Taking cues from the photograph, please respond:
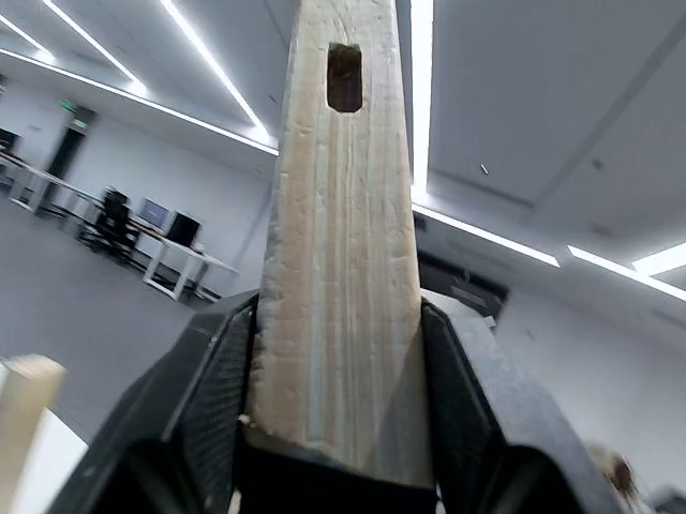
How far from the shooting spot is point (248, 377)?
0.075 metres

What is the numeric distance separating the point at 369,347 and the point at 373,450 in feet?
0.070

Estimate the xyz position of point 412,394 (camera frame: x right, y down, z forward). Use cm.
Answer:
(1.6, 2.7, 7.3)

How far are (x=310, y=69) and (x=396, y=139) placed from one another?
3.7 centimetres

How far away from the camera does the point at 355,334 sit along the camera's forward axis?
0.253 feet

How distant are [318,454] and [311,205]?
0.061 meters

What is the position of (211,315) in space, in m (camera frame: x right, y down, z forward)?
(-0.028, 0.008, 0.070)

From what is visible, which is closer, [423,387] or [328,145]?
[423,387]

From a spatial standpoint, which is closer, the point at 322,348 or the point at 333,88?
the point at 322,348

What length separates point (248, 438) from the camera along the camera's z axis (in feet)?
0.225

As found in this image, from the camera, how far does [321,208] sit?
0.293 ft

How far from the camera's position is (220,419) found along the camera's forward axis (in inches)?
2.45

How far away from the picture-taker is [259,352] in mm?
74

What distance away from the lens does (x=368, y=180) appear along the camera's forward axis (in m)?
0.094

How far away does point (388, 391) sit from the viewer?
0.240 ft

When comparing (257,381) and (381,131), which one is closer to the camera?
(257,381)
